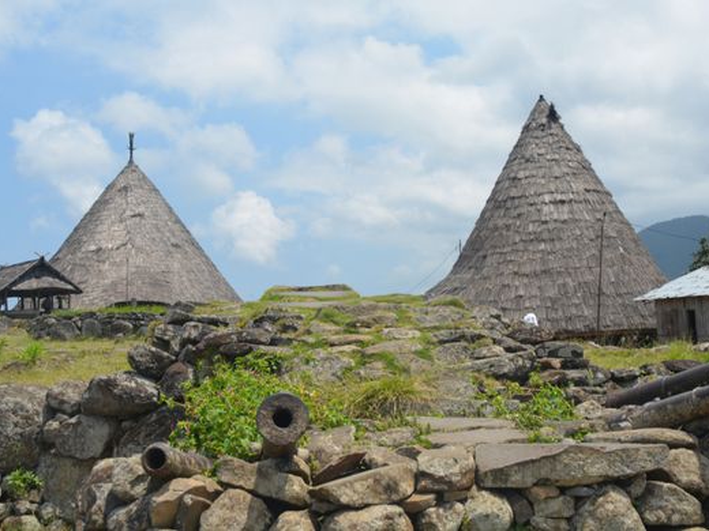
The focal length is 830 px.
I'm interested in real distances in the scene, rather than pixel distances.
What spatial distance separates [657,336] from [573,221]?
4181mm

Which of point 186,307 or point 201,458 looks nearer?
point 201,458

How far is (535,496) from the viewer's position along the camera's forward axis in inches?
199

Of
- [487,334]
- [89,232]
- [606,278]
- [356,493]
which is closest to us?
[356,493]

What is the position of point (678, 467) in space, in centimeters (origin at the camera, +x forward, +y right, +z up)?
(522, 203, -127)

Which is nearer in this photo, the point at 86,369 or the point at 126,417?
the point at 126,417

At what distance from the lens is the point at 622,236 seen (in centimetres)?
2534

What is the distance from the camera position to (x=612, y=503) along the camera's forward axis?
497 cm

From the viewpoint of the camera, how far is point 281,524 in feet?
15.7

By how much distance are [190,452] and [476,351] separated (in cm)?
411

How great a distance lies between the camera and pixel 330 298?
12.0 meters

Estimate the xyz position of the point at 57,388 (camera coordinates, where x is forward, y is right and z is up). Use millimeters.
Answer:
(7955, -2836, -1180)

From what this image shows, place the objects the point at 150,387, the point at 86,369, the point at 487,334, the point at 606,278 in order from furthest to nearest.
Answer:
the point at 606,278 > the point at 86,369 > the point at 487,334 > the point at 150,387

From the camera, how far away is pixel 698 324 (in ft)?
71.3

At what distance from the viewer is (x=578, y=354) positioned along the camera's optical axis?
9165 millimetres

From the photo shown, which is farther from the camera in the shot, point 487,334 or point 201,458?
point 487,334

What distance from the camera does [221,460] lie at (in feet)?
16.8

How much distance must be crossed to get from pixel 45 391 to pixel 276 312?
111 inches

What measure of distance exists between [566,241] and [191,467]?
20508 mm

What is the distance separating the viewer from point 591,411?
22.9ft

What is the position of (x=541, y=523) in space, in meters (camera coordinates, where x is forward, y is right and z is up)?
(4.98, 1.12, -1.54)

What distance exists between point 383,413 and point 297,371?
5.03 ft

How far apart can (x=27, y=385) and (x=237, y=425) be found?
12.5 feet
